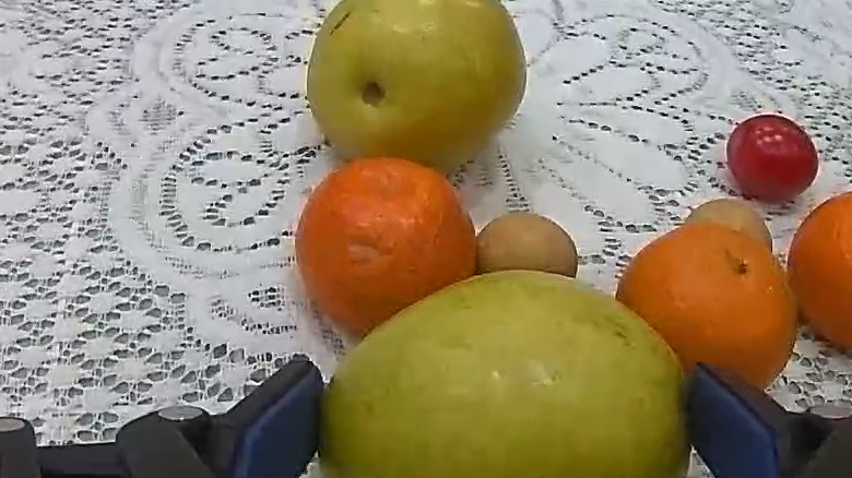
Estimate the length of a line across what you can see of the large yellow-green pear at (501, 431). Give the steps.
Physical span ≈ 6.2 cm
Endpoints: (322, 439), (685, 423)
Span in the image = √((685 − 322)² + (439 − 423)²) = 363 px
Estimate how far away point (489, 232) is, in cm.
20.4
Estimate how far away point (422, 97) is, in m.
0.210
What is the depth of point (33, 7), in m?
0.280
